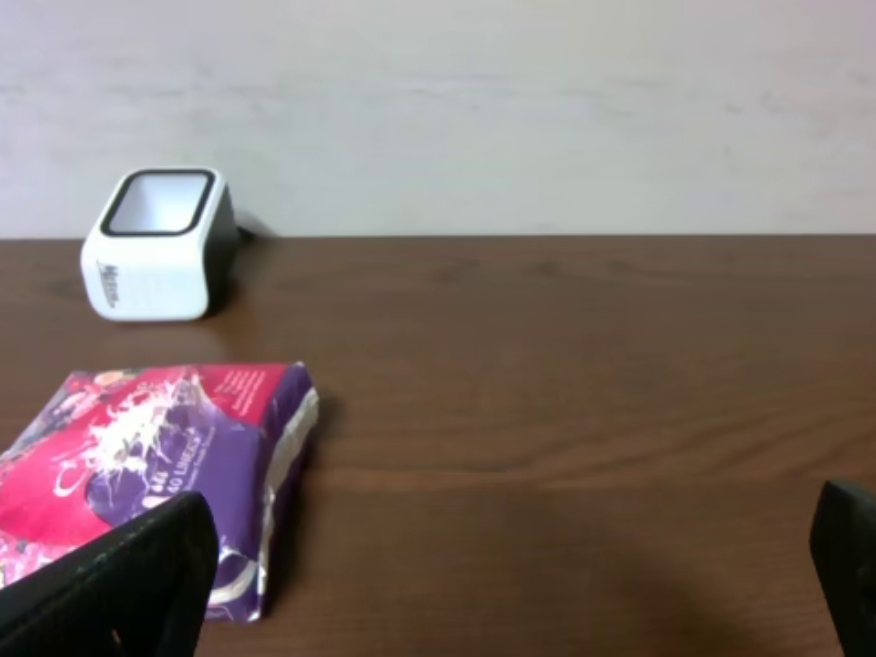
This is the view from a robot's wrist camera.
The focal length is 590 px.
Question: I'm aiming for the scanner at [156, 245]: left or right from here?
Answer: Relative to the gripper, the scanner at [156, 245] is on the left.

Question: Would the scanner at [156, 245] remain out ahead of the end effector after it moves 20 cm forward?
Answer: yes

Question: Is the packet at [143, 464] inside 9 cm of the manipulator's finger tips?
Answer: no

